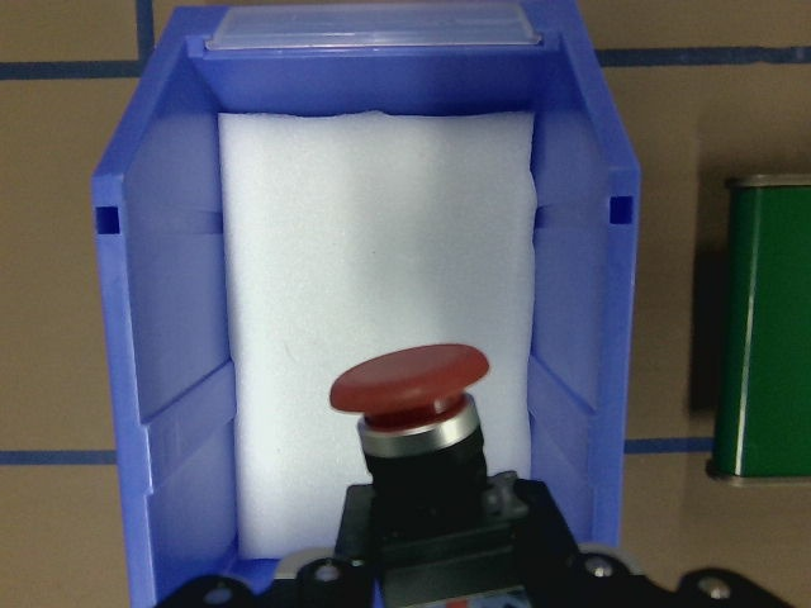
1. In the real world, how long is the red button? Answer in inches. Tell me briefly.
Maybe 1.6 inches.
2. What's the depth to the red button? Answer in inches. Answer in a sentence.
It's about 5.5 inches away.
